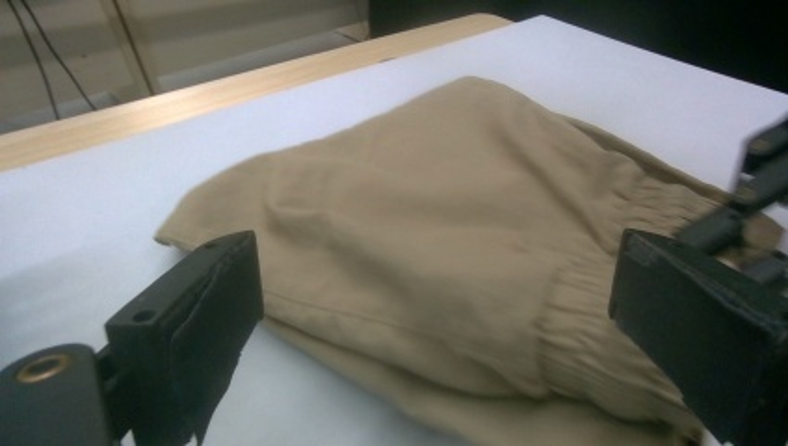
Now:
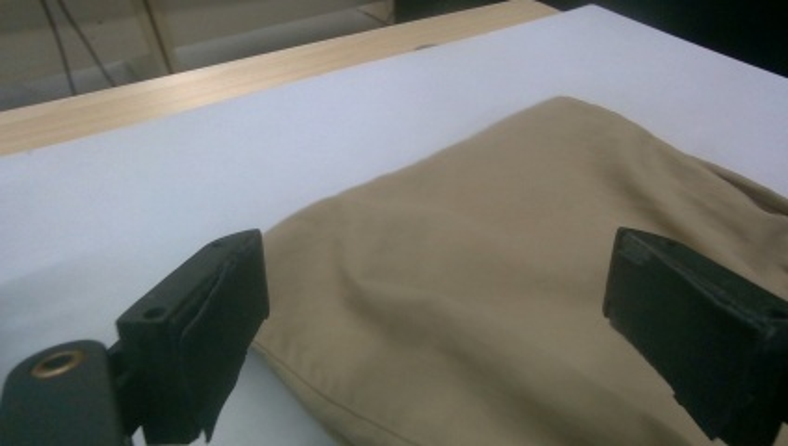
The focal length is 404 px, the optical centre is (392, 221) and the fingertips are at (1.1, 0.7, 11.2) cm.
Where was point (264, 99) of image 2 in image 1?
[237, 111]
